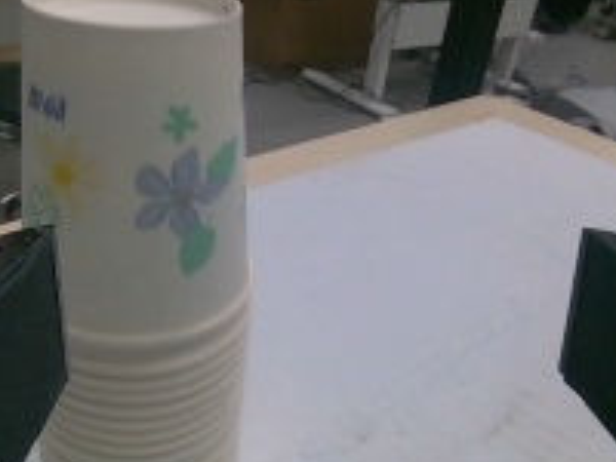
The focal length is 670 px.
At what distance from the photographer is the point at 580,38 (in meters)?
3.77

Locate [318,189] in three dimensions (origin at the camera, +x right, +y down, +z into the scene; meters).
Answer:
(0.007, -0.031, 0.501)

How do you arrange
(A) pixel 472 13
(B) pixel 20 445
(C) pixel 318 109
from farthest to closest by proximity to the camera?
(C) pixel 318 109 → (A) pixel 472 13 → (B) pixel 20 445

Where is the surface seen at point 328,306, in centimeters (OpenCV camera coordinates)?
(1.1, 4.3, 38.0)

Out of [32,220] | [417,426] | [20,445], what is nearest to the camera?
[20,445]

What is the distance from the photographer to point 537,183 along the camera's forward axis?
56.5 centimetres

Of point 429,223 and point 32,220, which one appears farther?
point 429,223

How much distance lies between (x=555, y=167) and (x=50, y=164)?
0.52m

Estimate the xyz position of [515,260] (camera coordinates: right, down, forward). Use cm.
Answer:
(13.6, 2.0, 45.2)

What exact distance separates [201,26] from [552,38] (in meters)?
3.91

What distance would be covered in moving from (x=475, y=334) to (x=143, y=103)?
277 mm

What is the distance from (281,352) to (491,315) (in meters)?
0.13

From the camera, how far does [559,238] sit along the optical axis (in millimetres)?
486

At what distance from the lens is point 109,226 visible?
0.522 feet

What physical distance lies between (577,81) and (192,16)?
3174 millimetres

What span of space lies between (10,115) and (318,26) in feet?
5.70

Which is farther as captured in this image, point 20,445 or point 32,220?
point 32,220

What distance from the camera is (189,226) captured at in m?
0.17

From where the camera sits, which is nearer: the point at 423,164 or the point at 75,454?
the point at 75,454

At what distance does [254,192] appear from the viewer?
48.5 centimetres

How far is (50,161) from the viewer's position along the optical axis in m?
0.16

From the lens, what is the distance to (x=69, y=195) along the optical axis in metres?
0.16

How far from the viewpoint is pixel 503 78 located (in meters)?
2.84
